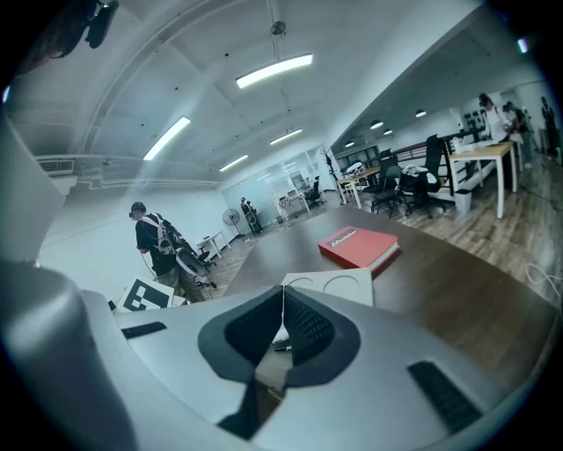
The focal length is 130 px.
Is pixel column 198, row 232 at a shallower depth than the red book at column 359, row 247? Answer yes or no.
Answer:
No.
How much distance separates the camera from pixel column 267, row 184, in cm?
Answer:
That's 535 cm.
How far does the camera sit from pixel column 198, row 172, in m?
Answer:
Close to 4.42 m.
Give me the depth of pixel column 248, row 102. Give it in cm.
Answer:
About 263 cm.
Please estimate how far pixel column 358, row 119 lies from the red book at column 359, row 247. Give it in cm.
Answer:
About 380 cm apart.
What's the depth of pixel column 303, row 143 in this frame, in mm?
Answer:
I'd say 4875 mm.
